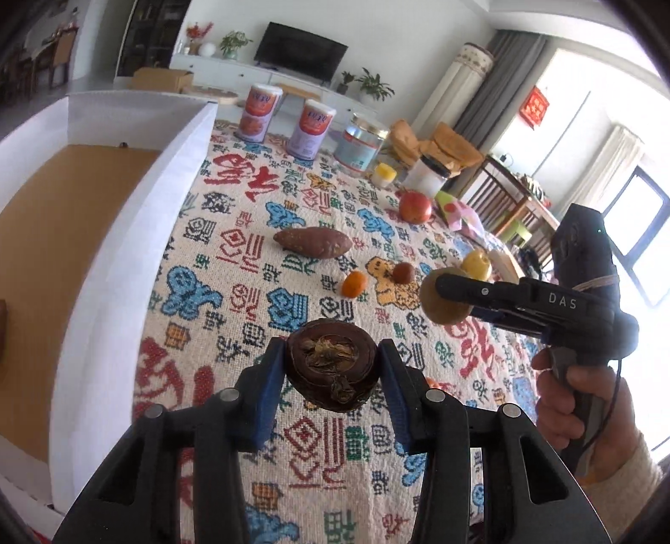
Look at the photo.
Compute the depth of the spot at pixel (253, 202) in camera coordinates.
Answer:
around 13.8 inches
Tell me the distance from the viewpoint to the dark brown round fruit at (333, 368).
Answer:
around 4.2 inches
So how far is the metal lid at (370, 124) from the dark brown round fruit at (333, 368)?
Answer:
around 20.2 inches
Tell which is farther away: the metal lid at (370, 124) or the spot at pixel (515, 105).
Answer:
the spot at pixel (515, 105)
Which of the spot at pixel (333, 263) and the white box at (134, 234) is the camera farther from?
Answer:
the spot at pixel (333, 263)
